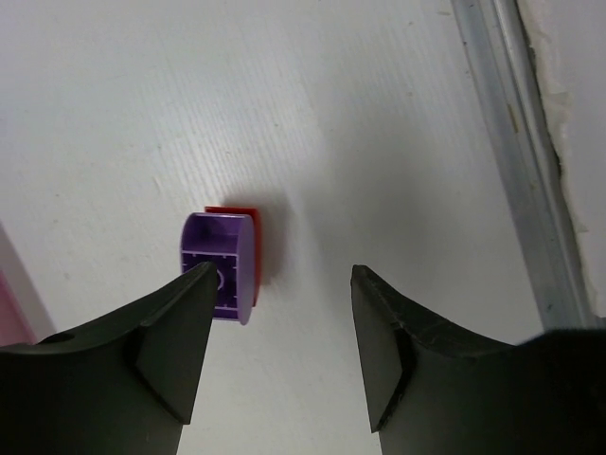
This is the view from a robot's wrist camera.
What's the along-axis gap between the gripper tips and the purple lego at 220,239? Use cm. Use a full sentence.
To be level with the purple lego at 220,239, the gripper must still advance 4.0 centimeters.
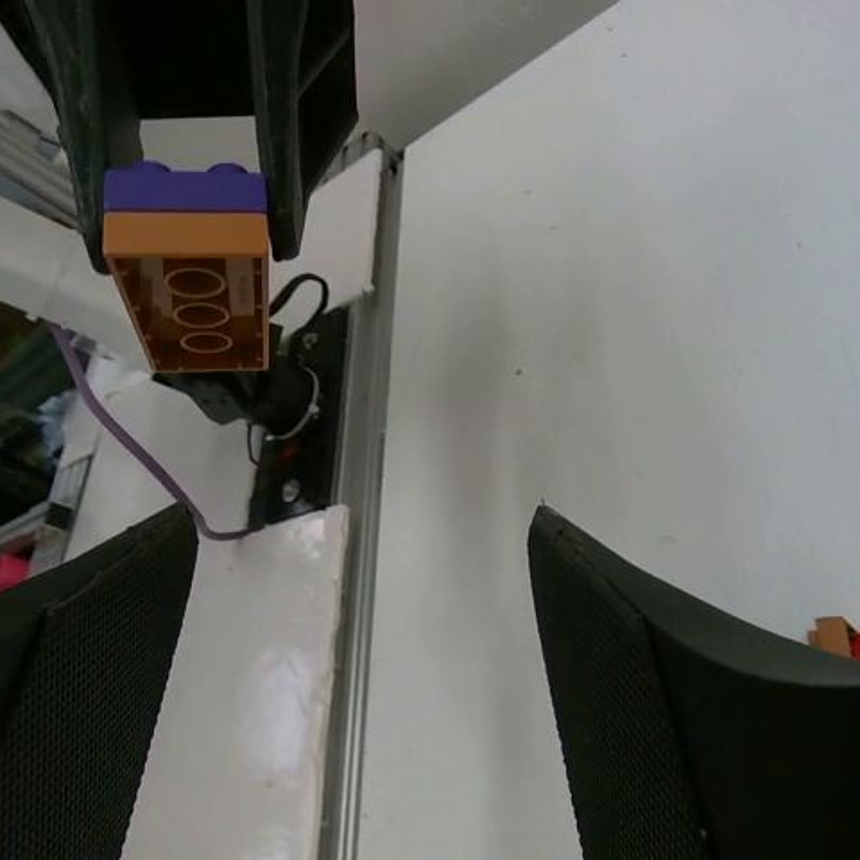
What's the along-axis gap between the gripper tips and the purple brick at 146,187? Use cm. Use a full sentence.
To be level with the purple brick at 146,187, the gripper must still advance 4.5 centimeters.
